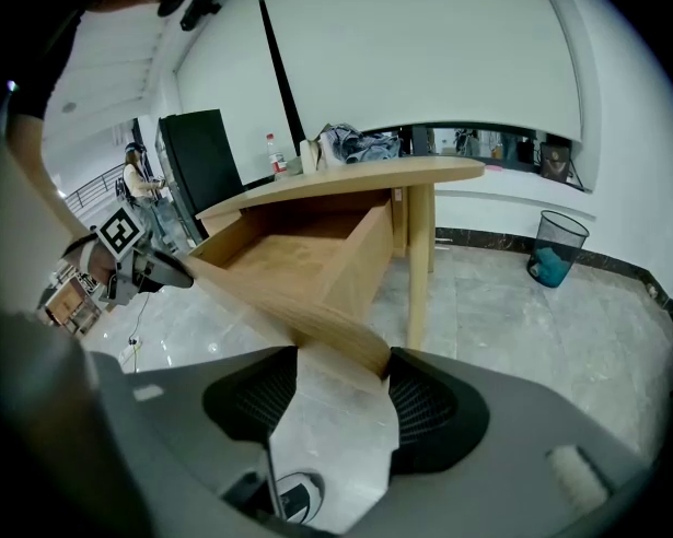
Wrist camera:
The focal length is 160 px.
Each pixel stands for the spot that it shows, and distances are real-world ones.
What's the spatial distance between pixel column 302, row 383 and pixel column 241, row 259? Answer: 14.1 in
Are the camera and pixel column 240, row 173 separated by more than 40 in? Answer: yes
distance pixel column 240, row 173 and pixel column 454, row 259 Answer: 77.2 in
Tell me which of pixel column 454, row 259 and pixel column 381, row 177 sits nearer to the lens. Answer: pixel column 381, row 177
